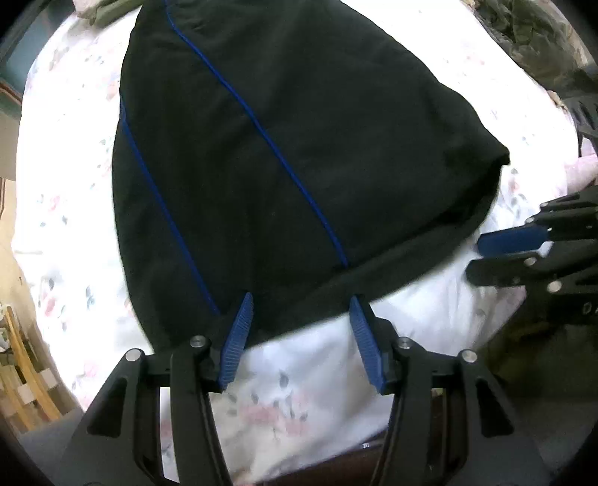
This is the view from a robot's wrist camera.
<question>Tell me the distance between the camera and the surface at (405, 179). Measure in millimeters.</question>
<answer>About 132 mm.</answer>
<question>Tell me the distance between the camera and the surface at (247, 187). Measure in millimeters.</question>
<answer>About 132 mm.</answer>
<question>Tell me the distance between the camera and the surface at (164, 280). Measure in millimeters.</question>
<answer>About 117 mm.</answer>
